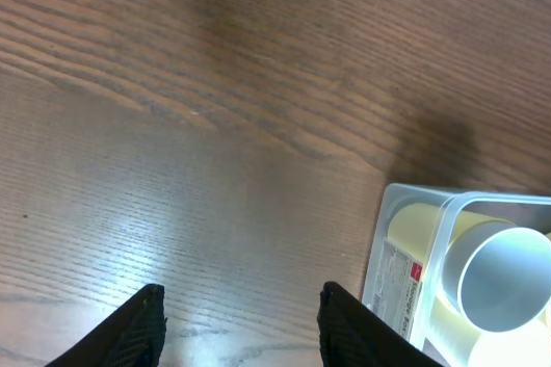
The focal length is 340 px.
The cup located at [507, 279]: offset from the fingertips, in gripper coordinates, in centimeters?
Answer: Right by 19.5 centimeters, down by 9.6 centimeters, forward by 11.3 centimeters
